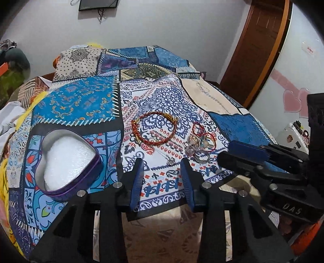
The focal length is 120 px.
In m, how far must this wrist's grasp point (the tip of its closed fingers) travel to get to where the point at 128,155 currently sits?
0.042

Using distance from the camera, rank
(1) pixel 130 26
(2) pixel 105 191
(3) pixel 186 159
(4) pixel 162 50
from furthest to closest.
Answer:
(1) pixel 130 26 > (4) pixel 162 50 > (3) pixel 186 159 > (2) pixel 105 191

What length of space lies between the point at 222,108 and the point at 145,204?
0.288 meters

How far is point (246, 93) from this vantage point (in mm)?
1465

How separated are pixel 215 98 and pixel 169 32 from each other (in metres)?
1.366

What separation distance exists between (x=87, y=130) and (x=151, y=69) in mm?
373

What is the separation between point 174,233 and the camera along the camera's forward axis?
0.257 feet

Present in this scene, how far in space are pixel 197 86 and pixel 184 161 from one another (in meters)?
0.316

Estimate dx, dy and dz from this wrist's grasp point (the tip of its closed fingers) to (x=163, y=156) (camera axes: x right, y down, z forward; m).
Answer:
(0.002, -0.004, 0.018)

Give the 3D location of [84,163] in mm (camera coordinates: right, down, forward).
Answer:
(-97, 41, 130)

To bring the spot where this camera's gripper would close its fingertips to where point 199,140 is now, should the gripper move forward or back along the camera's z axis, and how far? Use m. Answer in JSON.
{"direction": "forward", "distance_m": 0.046}

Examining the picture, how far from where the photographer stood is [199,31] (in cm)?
123.4

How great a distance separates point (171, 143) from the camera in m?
0.165

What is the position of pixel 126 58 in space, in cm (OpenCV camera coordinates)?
(-20.5, -40.6, 59.9)

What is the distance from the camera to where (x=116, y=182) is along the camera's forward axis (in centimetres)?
7.7

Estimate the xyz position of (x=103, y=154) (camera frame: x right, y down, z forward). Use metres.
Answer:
(-0.088, 0.036, 0.169)

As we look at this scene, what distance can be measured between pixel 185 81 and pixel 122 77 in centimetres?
21.3

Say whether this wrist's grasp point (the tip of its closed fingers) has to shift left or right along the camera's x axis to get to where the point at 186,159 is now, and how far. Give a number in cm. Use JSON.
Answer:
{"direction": "right", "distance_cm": 2.3}

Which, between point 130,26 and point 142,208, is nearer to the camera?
point 142,208

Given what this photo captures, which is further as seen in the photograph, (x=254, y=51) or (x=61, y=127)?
(x=254, y=51)

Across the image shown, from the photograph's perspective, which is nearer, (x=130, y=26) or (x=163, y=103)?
(x=163, y=103)

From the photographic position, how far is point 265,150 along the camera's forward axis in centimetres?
10.8

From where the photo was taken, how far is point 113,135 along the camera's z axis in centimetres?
19.7

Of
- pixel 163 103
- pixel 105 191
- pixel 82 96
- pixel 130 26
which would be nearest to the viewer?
pixel 105 191

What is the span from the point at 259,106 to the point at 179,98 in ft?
3.848

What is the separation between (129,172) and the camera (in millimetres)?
93

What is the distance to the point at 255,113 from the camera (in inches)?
39.12
